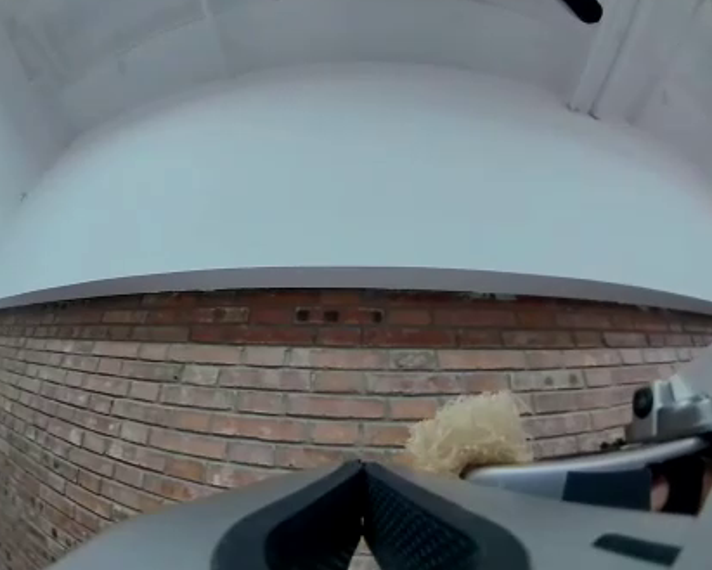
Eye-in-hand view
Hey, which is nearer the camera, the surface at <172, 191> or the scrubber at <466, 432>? Between the surface at <172, 191> and the scrubber at <466, 432>, the lens is nearest to the scrubber at <466, 432>.
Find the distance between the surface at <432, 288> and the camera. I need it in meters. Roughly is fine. From where the picture was taken, the surface at <432, 288> is about 0.64 m away.
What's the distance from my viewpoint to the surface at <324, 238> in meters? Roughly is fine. In camera coordinates, the surface at <324, 238> has a depth of 0.63 m.
